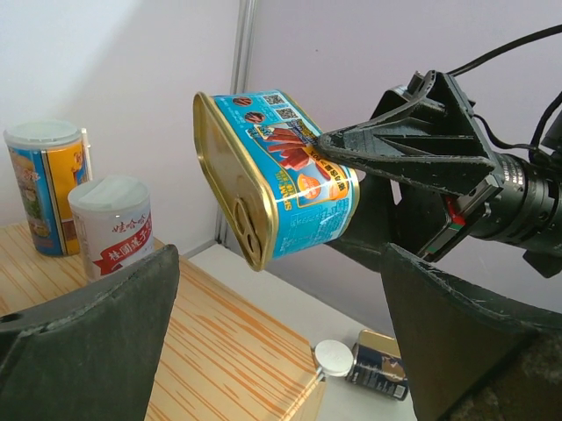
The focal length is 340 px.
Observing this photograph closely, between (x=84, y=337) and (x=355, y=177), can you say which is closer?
(x=84, y=337)

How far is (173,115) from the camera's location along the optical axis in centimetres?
73.7

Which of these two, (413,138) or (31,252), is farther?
(31,252)

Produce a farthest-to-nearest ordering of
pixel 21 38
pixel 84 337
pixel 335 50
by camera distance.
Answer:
pixel 335 50 → pixel 21 38 → pixel 84 337

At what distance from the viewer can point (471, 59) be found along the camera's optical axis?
1.947 feet

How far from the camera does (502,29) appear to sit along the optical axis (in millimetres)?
559

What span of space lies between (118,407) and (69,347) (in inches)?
1.29

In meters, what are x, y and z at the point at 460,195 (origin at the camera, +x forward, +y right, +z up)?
(0.169, 0.088, 0.008)

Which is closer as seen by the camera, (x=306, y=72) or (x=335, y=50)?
(x=335, y=50)

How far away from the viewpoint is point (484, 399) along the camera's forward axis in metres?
0.074

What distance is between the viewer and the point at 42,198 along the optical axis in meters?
0.354

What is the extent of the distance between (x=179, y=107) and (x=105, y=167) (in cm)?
20.6

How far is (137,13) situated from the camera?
58.6 centimetres

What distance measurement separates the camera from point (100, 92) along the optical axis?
586mm

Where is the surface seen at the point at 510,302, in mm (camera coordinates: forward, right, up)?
(85, 57, -23)

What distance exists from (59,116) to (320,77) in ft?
1.663

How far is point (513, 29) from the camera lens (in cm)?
55.3

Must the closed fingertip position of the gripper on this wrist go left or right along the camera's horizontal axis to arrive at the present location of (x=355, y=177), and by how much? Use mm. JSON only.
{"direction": "right", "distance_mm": 36}

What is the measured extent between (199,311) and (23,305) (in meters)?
0.168

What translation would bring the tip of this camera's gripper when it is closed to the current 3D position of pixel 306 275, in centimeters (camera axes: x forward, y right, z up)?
(79.2, 6.4, -15.9)

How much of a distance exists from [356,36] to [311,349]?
24.20 inches

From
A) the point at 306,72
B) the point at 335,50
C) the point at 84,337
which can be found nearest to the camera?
the point at 84,337

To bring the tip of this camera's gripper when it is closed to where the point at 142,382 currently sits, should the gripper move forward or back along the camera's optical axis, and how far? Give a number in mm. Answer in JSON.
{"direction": "back", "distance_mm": 39}

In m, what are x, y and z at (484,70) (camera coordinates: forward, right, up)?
(0.588, 0.349, 0.245)

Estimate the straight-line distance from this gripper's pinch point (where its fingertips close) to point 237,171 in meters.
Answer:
0.042

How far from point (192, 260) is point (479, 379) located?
0.903 meters

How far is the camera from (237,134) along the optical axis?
161 mm
